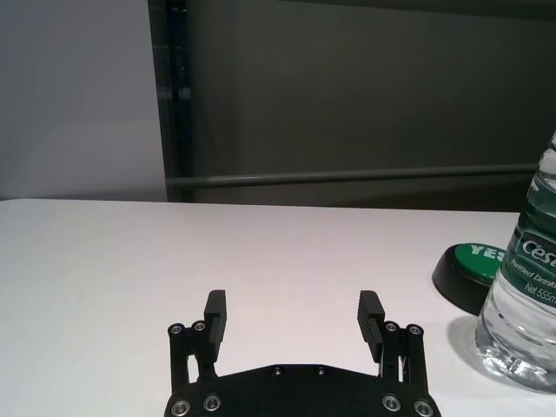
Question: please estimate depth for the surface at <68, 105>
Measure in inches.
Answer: Maybe 16.2 in.

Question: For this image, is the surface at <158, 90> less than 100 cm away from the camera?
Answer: yes

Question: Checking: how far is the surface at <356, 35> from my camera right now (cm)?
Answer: It's roughly 53.6 cm from the lens.

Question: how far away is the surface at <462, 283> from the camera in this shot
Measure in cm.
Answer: The surface at <462, 283> sits about 28.7 cm away.

